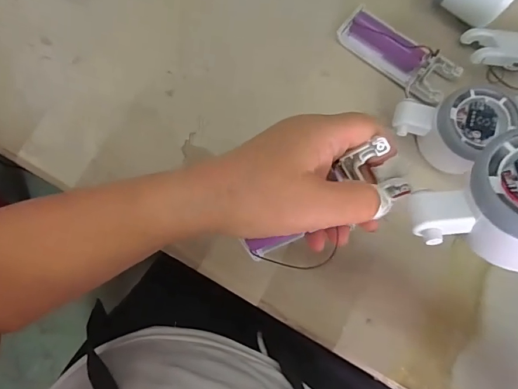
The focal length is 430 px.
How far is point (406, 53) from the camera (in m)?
0.36
